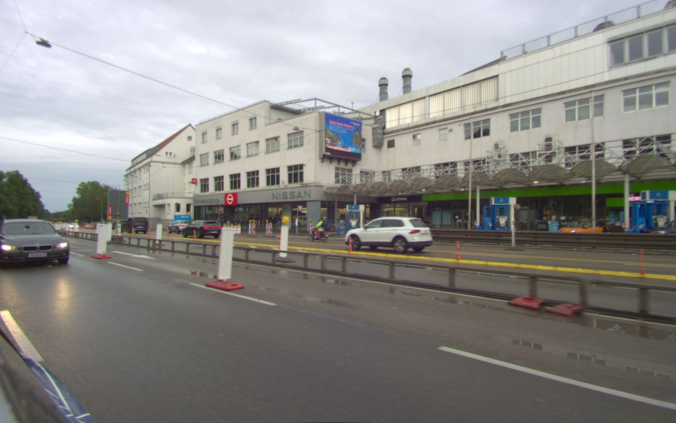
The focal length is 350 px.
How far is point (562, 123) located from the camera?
31.0 meters

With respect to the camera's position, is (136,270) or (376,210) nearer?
(136,270)

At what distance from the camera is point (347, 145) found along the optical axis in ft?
136

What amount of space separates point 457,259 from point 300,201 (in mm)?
29556

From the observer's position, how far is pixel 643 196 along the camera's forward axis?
2219cm

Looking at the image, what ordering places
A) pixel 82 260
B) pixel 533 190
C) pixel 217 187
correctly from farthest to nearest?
1. pixel 217 187
2. pixel 533 190
3. pixel 82 260

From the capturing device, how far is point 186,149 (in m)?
75.7

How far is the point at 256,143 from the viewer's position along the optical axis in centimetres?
4720

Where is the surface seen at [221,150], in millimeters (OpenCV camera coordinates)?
(-16505, -8665, 52372)

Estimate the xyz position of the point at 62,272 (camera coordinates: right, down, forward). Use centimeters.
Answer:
(-730, 164, 950)

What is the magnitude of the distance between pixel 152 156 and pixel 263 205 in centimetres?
3989

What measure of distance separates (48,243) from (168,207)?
189 ft

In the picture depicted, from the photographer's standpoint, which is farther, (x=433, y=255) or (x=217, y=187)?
(x=217, y=187)

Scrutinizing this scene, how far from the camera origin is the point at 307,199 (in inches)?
1576

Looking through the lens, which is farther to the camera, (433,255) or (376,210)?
(376,210)

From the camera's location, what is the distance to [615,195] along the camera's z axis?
28073 mm

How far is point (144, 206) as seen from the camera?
3031 inches

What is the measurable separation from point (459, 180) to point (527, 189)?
7.19 metres

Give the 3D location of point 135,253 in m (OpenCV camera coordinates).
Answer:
(-8.72, 1.86, 15.49)

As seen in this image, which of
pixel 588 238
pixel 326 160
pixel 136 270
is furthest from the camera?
pixel 326 160

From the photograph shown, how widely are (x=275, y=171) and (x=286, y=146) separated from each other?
353 centimetres

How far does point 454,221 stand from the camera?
126 feet

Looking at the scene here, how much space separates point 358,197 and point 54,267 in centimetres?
3552
